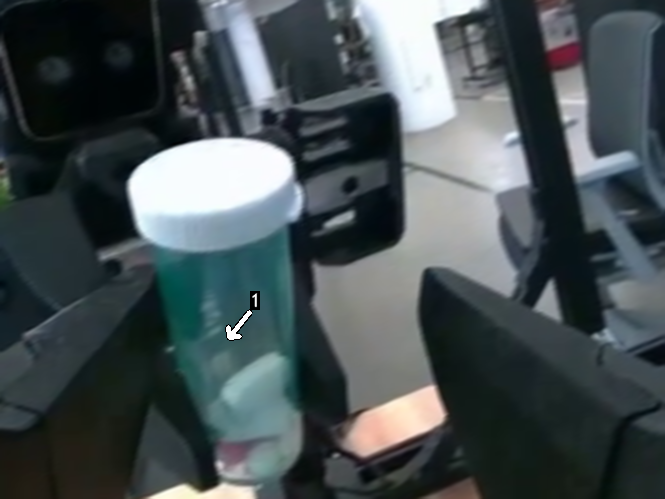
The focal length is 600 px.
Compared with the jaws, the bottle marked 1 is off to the left.
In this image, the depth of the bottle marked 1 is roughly 11 centimetres.
